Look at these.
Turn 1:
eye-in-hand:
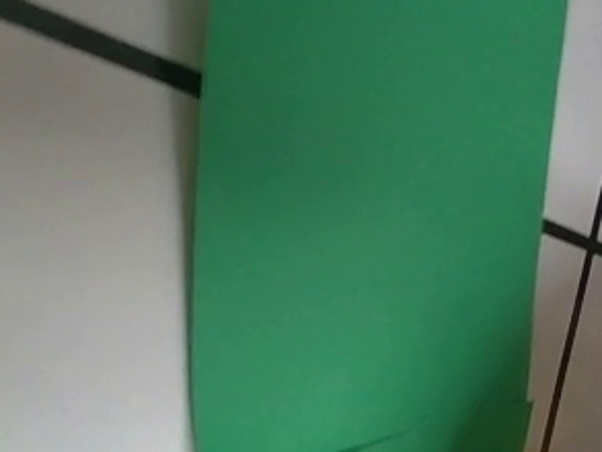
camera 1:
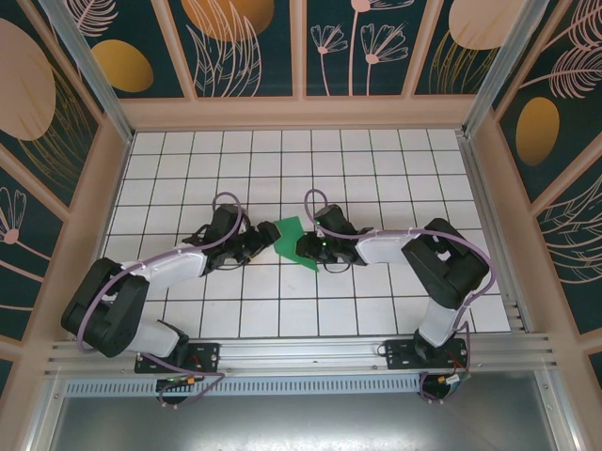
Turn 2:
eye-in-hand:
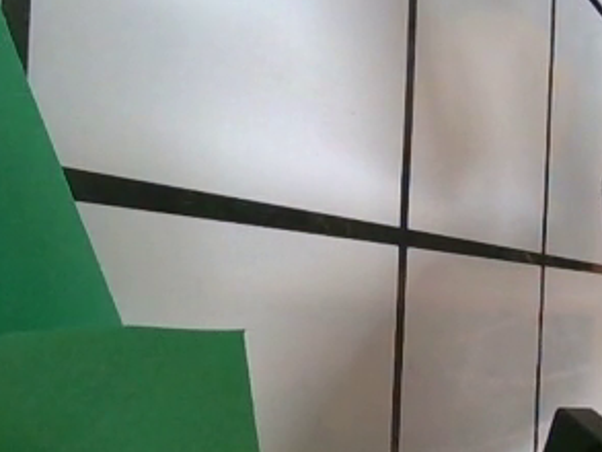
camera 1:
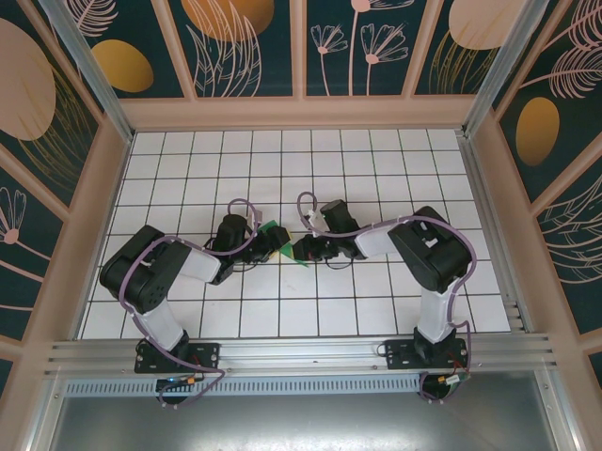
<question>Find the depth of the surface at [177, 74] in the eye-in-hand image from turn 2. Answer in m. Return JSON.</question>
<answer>{"result_m": 0.120}</answer>
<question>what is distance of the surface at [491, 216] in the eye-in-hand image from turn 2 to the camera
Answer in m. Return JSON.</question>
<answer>{"result_m": 0.222}</answer>
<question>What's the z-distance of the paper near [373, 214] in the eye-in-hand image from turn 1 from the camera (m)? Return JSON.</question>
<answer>{"result_m": 0.159}</answer>
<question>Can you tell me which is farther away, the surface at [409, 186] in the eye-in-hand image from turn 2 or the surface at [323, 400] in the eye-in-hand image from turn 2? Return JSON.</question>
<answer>{"result": "surface at [409, 186] in the eye-in-hand image from turn 2"}</answer>
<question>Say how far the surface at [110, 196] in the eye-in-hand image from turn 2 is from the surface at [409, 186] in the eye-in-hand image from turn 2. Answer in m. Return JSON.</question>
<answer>{"result_m": 0.088}</answer>
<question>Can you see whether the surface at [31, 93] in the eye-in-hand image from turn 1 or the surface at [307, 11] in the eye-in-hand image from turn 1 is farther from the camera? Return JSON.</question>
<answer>{"result": "surface at [307, 11] in the eye-in-hand image from turn 1"}</answer>
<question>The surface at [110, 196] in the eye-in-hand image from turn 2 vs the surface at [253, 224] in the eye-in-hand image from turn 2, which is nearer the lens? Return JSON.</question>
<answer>{"result": "surface at [110, 196] in the eye-in-hand image from turn 2"}</answer>
